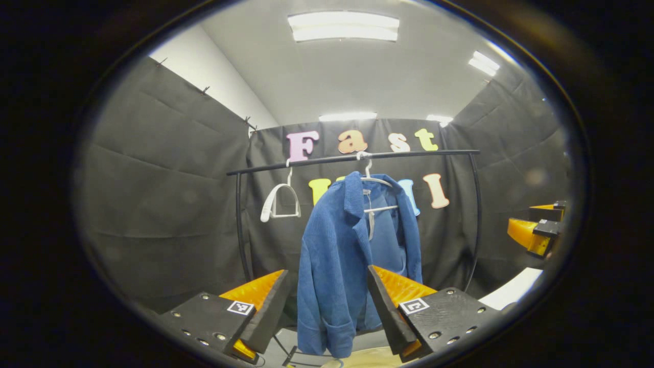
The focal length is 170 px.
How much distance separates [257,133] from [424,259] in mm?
1838

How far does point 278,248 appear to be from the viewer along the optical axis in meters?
1.02

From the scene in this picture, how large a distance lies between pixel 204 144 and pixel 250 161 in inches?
18.87

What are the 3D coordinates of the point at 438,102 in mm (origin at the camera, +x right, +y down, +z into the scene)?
(1989, -1701, 2013)

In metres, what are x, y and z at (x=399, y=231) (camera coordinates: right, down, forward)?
(0.257, 0.177, 0.511)

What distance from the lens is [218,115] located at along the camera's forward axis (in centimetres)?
101.6

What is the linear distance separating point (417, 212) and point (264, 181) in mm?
1152

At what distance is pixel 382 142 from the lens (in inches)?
47.66

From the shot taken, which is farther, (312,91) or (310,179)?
(312,91)

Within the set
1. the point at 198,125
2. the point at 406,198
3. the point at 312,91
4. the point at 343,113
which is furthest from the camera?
the point at 343,113

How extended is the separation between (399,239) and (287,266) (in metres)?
0.80

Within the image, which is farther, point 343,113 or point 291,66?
point 343,113

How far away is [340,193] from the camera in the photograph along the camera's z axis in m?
0.39

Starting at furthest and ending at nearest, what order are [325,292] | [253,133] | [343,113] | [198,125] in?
[343,113] → [253,133] → [198,125] → [325,292]

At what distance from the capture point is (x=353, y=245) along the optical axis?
1.193ft

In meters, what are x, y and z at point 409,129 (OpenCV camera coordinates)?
(0.683, -0.536, 1.150)

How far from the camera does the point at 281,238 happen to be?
1.04 meters

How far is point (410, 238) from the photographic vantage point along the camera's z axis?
462 millimetres

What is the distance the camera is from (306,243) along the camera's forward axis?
1.057 feet

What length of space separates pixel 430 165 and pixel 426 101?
2.12 meters

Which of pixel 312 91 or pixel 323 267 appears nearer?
pixel 323 267

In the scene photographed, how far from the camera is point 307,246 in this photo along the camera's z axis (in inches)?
12.63

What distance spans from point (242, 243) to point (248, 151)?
1.09m
